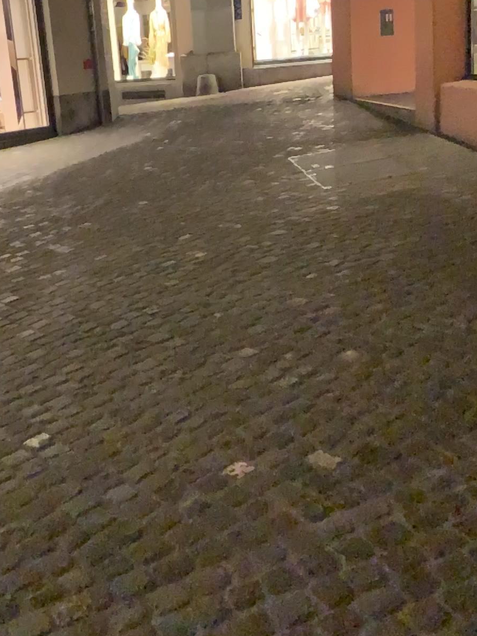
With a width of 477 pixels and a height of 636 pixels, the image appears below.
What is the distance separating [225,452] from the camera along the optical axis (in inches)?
110

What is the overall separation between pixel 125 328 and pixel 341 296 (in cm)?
101

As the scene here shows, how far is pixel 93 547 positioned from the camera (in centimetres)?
240

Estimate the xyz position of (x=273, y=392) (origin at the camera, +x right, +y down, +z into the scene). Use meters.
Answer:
(0.13, 0.27, 3.14)

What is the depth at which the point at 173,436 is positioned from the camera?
9.68 feet

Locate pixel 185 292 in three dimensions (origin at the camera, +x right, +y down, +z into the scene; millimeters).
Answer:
(-268, -128, 4319)

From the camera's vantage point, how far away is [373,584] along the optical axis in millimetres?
2103

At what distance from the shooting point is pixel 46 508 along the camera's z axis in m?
2.61

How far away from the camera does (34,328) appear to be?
4159mm

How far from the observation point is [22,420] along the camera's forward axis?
10.5 ft

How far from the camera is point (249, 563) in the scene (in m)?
2.24

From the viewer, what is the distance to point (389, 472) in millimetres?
2538

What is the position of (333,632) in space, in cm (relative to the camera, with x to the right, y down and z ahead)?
(21, 69, 197)
